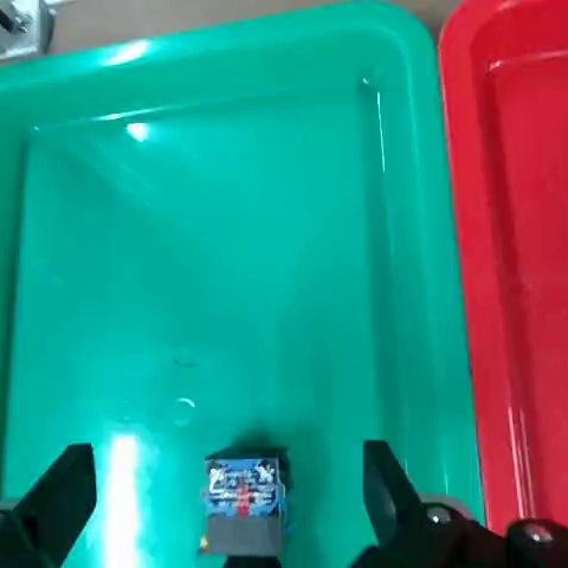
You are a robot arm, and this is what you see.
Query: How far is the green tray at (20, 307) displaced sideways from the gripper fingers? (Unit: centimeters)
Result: Left: 12.8 centimeters
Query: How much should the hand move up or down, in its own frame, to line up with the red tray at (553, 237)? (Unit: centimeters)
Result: Up: 7.0 centimeters
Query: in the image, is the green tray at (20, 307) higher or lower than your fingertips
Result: Higher
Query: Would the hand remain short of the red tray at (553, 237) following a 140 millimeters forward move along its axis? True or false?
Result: False
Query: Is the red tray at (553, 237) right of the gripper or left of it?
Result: Right
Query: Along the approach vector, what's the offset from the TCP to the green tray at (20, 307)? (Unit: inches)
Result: 4.3 inches
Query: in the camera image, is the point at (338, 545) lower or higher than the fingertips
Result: Lower
